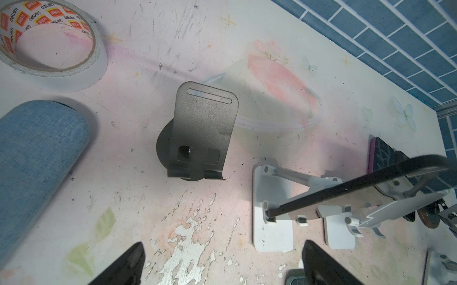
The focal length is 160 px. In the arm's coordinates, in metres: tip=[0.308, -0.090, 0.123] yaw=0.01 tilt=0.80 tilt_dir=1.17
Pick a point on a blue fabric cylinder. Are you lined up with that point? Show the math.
Blue fabric cylinder: at (32, 158)
Going straight down, the gripper lands at: (185, 223)
Offset right in the picture ≈ -0.138 m
Offset up in the picture ≈ 0.061 m
Picture right, in the arm's axes = (cos(yaw), sin(yaw)) = (cos(0.01), sin(0.01)) = (1.000, 0.010)
Picture up, in the arm's axes = (-sin(yaw), cos(yaw)) = (-0.010, 1.000)
Move = offset right * picture right + offset up * picture up = -0.138 * (1.000, 0.010) + 0.061 * (-0.010, 1.000) = (-0.139, 0.060) m
Target = tip + move = (0.308, -0.090) + (-0.139, 0.060) = (0.169, -0.030) m
Distance to move = sqrt((-0.139)^2 + 0.060^2) = 0.151 m
Lined up (within 0.02 m)? 0.151 >= 0.02, so no
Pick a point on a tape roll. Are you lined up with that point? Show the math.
Tape roll: at (49, 41)
Going straight down, the gripper lands at: (185, 223)
Offset right in the picture ≈ -0.164 m
Offset up in the picture ≈ 0.196 m
Picture right, in the arm's axes = (cos(yaw), sin(yaw)) = (cos(0.01), sin(0.01)) = (1.000, 0.010)
Picture up, in the arm's axes = (-sin(yaw), cos(yaw)) = (-0.010, 1.000)
Move = offset right * picture right + offset up * picture up = -0.164 * (1.000, 0.010) + 0.196 * (-0.010, 1.000) = (-0.166, 0.194) m
Target = tip + move = (0.308, -0.090) + (-0.166, 0.194) = (0.142, 0.104) m
Distance to move = sqrt((-0.166)^2 + 0.194^2) = 0.255 m
Lined up (within 0.02 m)? 0.255 >= 0.02, so no
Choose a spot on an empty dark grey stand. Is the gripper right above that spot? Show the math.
Empty dark grey stand: at (202, 130)
Going straight down, the gripper lands at: (185, 223)
Offset right in the picture ≈ 0.000 m
Offset up in the picture ≈ 0.086 m
Picture right, in the arm's axes = (cos(yaw), sin(yaw)) = (cos(0.01), sin(0.01)) = (1.000, 0.010)
Picture up, in the arm's axes = (-sin(yaw), cos(yaw)) = (-0.010, 1.000)
Move = offset right * picture right + offset up * picture up = 0.000 * (1.000, 0.010) + 0.086 * (-0.010, 1.000) = (-0.001, 0.086) m
Target = tip + move = (0.308, -0.090) + (-0.001, 0.086) = (0.307, -0.004) m
Distance to move = sqrt((-0.001)^2 + 0.086^2) = 0.086 m
Lined up (within 0.02 m)? 0.086 >= 0.02, so no
